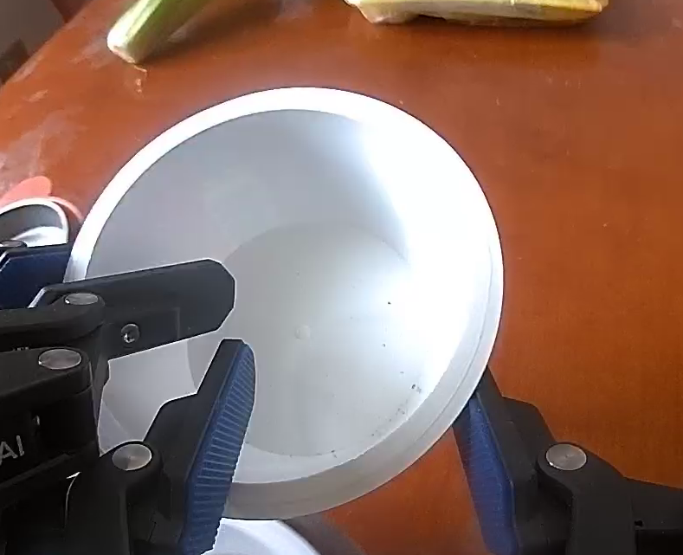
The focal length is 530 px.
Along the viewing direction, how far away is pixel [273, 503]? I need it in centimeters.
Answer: Looks like 9.7 centimeters.
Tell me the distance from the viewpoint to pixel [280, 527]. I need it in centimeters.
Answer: Approximately 15.1 centimeters.
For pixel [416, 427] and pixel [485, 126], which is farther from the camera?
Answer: Pixel [485, 126] is more distant.
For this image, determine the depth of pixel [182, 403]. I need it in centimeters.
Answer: Roughly 9.5 centimeters.
